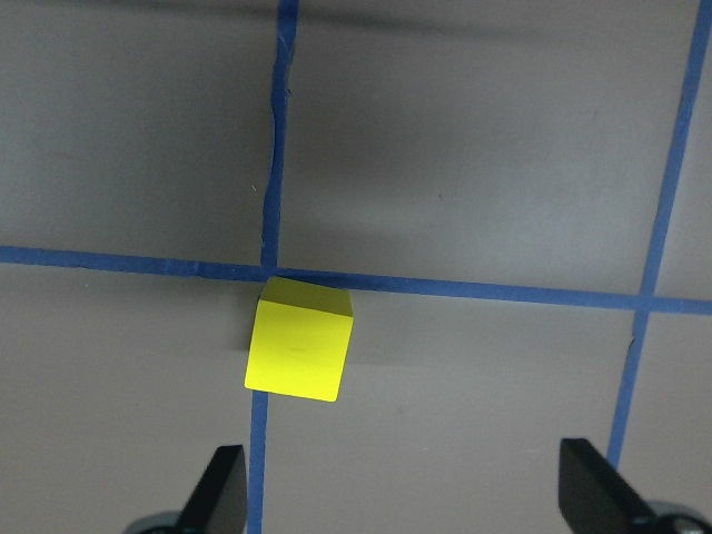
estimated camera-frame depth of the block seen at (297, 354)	0.261 m
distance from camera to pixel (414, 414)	0.326 m
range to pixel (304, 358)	0.262 m
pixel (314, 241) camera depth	0.299 m
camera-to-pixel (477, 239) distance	0.304 m
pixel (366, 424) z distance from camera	0.326 m
